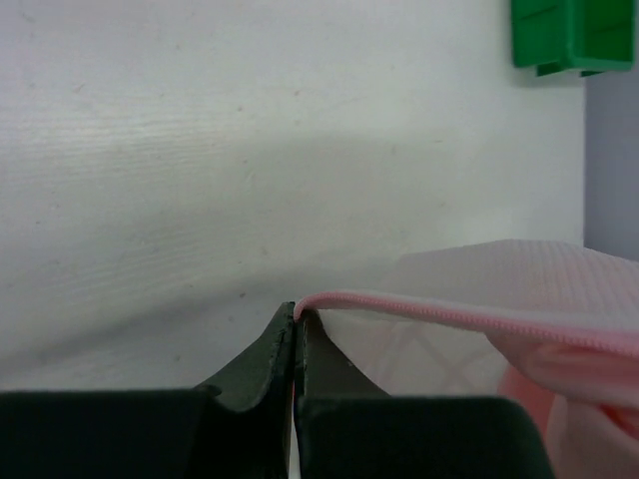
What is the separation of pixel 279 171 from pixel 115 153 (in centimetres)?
9.4

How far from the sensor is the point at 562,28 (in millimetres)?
384

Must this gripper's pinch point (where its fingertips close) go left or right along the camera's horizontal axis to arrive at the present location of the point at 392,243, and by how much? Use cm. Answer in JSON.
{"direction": "right", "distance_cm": 6.3}

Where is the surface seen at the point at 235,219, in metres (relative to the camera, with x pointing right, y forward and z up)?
(-0.054, 0.230, 0.014)

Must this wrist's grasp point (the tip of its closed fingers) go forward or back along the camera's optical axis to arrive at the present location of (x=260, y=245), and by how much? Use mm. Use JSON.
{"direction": "forward", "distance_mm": 94}

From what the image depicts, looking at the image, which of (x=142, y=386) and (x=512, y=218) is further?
(x=512, y=218)

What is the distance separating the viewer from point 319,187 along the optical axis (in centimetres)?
27.0

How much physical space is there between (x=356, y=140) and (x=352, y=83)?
41 mm

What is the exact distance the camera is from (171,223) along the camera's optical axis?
207mm

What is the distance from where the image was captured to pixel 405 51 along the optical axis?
31.8 cm

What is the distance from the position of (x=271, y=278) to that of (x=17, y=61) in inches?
6.40

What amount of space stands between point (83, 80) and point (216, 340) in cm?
14.9

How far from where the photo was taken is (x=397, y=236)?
0.326 meters

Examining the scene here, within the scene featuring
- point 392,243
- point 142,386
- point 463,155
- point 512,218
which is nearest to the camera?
point 142,386

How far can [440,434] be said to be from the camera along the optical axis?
0.104 feet

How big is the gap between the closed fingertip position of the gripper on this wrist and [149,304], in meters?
0.100

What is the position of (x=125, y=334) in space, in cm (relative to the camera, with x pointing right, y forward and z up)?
(-10.2, 19.6, -4.7)

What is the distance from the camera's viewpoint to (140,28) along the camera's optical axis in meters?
0.191

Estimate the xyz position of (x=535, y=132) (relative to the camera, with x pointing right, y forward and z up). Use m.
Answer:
(0.263, 0.484, 0.139)

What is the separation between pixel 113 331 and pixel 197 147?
4.14 inches

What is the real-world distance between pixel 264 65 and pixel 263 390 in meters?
0.216

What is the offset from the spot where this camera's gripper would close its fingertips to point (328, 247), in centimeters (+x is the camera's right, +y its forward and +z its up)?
(1.0, 13.0, 2.1)

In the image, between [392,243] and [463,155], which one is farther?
[463,155]

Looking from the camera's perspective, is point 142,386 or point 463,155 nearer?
point 142,386

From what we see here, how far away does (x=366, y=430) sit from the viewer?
32mm

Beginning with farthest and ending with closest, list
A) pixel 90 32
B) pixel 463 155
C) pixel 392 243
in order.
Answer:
1. pixel 463 155
2. pixel 392 243
3. pixel 90 32

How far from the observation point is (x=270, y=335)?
0.347 feet
